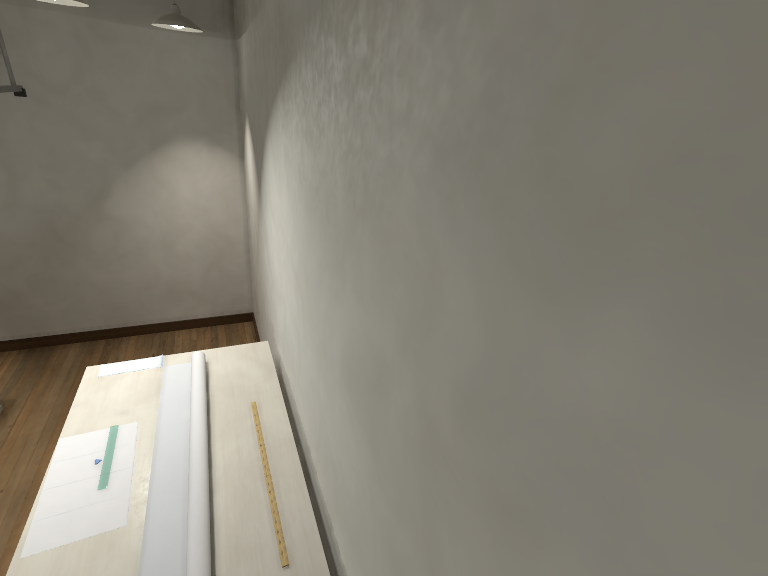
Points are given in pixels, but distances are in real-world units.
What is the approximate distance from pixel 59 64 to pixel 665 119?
4400mm

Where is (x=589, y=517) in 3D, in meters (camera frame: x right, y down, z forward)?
(0.225, 0.251, 0.429)

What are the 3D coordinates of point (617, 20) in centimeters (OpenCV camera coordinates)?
(20.8, -23.8, 34.8)

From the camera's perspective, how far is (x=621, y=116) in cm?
35.3

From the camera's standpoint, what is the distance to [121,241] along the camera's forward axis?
392.6 cm

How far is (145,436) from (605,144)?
2.479 metres

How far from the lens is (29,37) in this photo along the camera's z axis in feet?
10.044

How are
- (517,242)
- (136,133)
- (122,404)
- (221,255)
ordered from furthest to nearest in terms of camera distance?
(221,255) → (136,133) → (122,404) → (517,242)

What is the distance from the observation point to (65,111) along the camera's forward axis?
10.937 ft

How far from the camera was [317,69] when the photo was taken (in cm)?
123.2

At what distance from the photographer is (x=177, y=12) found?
9.248 feet

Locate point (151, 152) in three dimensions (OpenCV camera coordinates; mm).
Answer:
(-2195, -1279, 3697)

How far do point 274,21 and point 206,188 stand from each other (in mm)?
2582

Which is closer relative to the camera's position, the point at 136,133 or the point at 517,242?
the point at 517,242

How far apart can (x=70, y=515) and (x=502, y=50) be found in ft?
7.640

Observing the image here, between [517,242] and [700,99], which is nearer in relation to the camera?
[700,99]

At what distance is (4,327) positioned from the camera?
3858mm

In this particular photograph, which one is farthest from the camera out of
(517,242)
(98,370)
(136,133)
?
(136,133)

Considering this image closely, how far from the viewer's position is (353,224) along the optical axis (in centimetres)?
105.8

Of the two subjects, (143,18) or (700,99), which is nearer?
(700,99)

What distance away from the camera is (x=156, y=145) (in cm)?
368.9

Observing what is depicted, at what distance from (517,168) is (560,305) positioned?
174 mm

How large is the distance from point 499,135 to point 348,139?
0.613 metres
